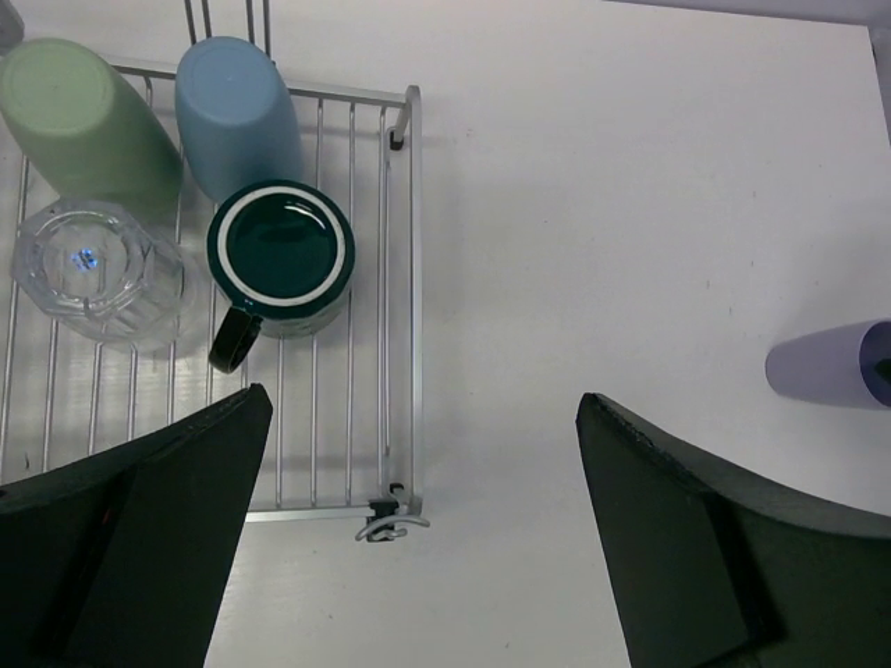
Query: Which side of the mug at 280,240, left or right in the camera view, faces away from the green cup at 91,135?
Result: Right
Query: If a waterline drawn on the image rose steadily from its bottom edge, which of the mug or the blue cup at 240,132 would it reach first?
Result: The mug
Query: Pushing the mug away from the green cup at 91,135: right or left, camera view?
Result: Right
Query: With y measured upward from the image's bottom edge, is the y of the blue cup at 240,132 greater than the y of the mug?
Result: Yes
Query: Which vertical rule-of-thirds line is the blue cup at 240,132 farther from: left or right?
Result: Right
